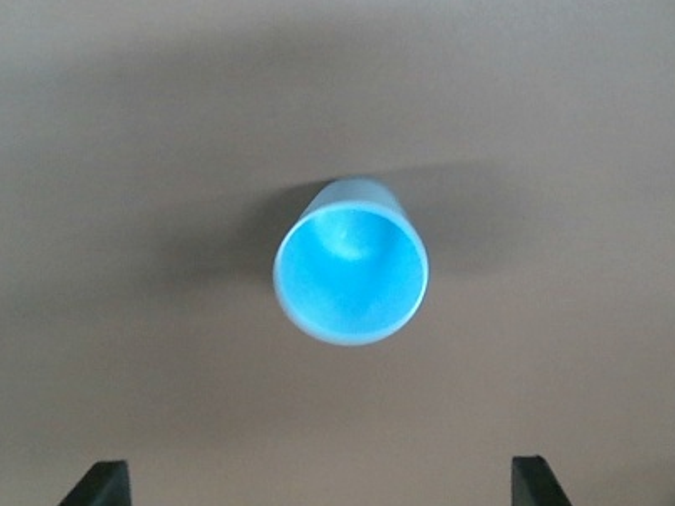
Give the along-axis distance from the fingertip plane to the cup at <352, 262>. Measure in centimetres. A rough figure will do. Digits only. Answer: 25
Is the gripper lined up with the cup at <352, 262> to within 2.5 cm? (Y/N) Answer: Y
